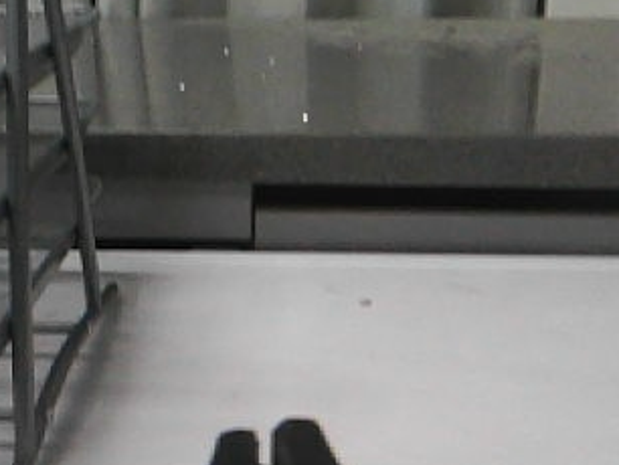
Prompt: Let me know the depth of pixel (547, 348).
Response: 63.3 cm

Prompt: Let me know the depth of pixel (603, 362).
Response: 61.8 cm

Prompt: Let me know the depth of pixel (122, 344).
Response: 62.5 cm

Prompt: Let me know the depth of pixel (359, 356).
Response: 61.7 cm

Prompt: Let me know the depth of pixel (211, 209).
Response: 76.6 cm

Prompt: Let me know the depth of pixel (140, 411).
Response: 55.1 cm

